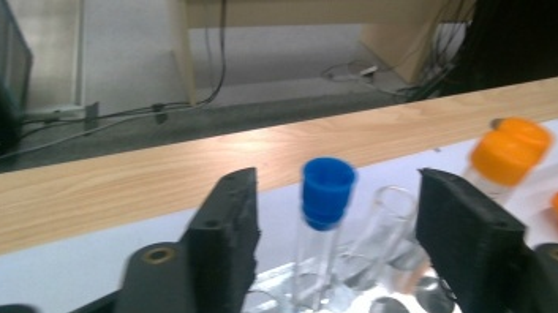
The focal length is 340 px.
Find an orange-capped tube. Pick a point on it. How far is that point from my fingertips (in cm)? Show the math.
Where the fingertips would meet: at (333, 195), depth ≈ 11.2 cm
Orange-capped tube: at (508, 154), depth ≈ 12.2 cm
Ahead = object depth − fingertip depth = 12.2 − 11.2 = 1.0 cm
Right of the fingertips ≈ 6.3 cm
Down from the fingertips ≈ -1.5 cm
Straight-line distance = √(ahead² + right² + down²) = √(1.0² + 6.3² + (-1.5)²) = 6.6 cm
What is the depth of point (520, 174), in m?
0.12
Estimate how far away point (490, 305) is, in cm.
7.9
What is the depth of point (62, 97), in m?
1.46
